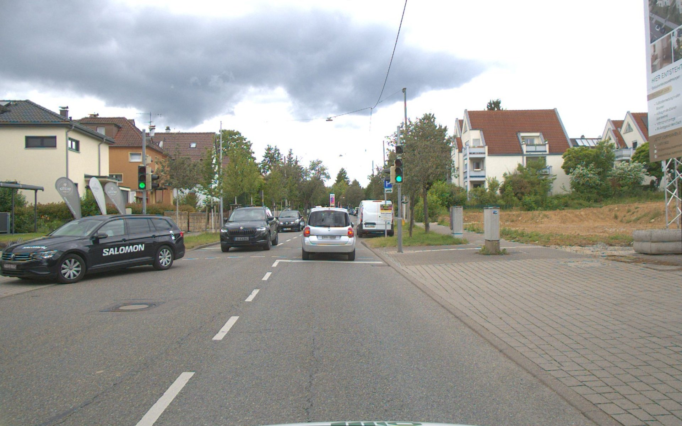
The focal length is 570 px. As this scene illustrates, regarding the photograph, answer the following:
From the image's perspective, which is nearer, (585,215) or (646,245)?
(646,245)

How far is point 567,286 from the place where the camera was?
36.2 ft

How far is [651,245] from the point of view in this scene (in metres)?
15.5

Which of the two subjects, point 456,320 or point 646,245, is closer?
point 456,320

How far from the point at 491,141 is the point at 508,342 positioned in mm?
67852

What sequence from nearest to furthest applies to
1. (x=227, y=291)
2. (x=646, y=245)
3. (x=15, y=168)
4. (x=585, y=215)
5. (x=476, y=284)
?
(x=227, y=291) < (x=476, y=284) < (x=646, y=245) < (x=15, y=168) < (x=585, y=215)

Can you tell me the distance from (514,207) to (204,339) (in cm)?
5778

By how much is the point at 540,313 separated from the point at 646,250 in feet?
30.1

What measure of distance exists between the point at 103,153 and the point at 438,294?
39838mm

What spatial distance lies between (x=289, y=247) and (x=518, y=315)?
1601cm

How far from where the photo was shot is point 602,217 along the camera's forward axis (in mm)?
46314

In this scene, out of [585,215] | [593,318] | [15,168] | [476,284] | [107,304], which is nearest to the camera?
[593,318]

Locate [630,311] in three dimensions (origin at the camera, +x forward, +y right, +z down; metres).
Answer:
(8.36, 4.14, 1.41)

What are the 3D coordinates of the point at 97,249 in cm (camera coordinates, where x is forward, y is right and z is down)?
(1348, -585, 89)

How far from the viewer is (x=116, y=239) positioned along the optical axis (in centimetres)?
1393

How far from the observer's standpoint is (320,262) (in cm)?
1734

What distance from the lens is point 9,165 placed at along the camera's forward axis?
37.2 metres

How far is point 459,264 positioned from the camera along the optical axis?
15.5m

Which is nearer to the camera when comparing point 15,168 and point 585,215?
point 15,168

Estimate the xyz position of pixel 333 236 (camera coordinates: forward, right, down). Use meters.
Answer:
(16.88, -0.40, 0.77)

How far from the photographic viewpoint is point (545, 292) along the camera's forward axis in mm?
10494

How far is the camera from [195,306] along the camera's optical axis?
30.5 feet

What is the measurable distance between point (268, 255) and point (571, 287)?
37.1 ft
